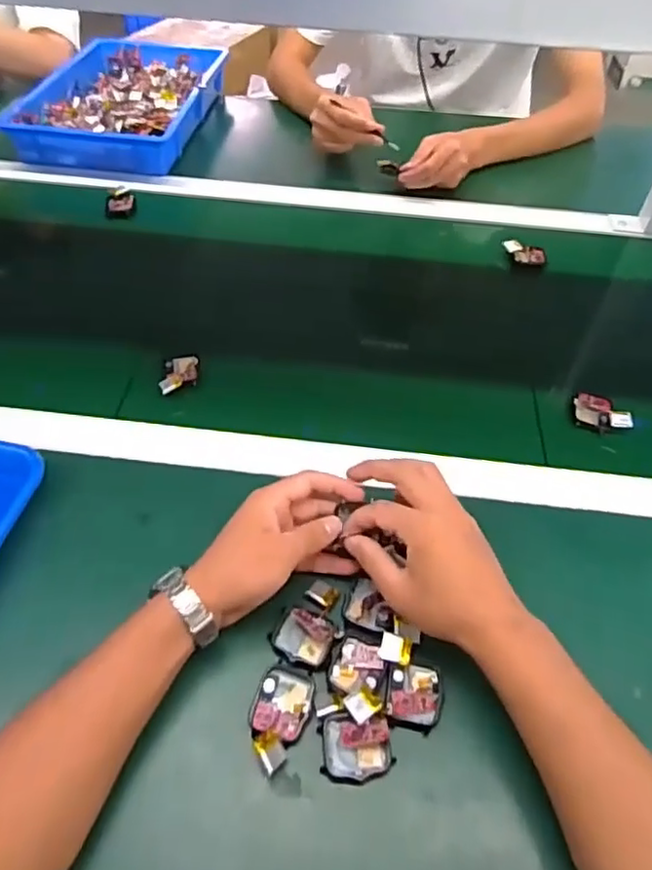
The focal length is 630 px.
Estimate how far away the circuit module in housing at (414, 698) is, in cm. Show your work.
Edge pixels: (414, 664), (414, 729)
Real size: about 4.5 cm
Size in pixels = 729 - 664 = 65 px
Depth = focal length * real size / size in pixels = 630 * 4.5 / 65 = 43.6 cm
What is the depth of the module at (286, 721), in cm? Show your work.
Edge pixels: (307, 672), (267, 777)
Real size: about 7.6 cm
Size in pixels = sqrt((307 - 267)^2 + (777 - 672)^2) = 112 px
Depth = focal length * real size / size in pixels = 630 * 7.6 / 112 = 42.8 cm
